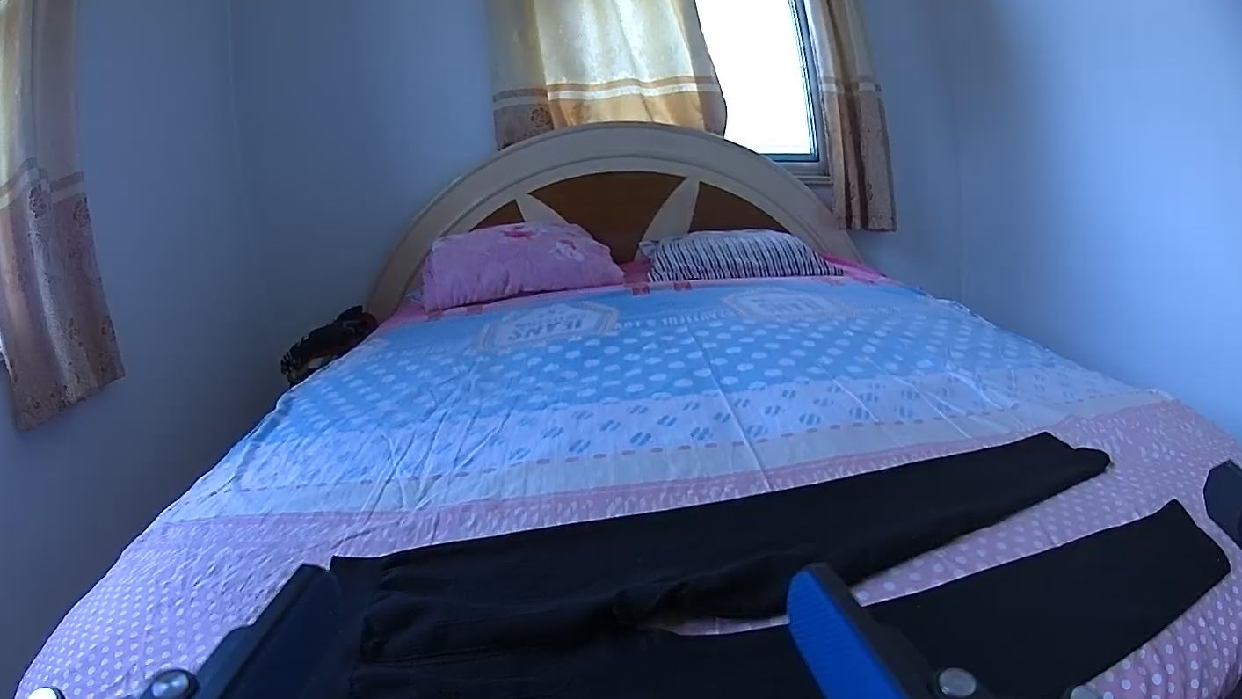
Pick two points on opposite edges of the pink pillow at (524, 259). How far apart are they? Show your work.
Real span ≈ 58.8 cm
Edges: (420, 276), (607, 247)
Span in pixels = √((607 − 420)² + (276 − 247)²) = 189 px
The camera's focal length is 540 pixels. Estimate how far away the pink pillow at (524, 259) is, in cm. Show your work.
Distance from the camera = focal length × real span ÷ span in pixels = 540 × 58.8 ÷ 189 = 168.0 cm
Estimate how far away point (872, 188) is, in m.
1.721
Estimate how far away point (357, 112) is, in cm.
176.7
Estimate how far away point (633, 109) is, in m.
1.762
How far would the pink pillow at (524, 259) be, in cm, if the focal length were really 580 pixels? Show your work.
Distance from the camera = focal length × real span ÷ span in pixels = 580 × 58.8 ÷ 189 = 180.4 cm
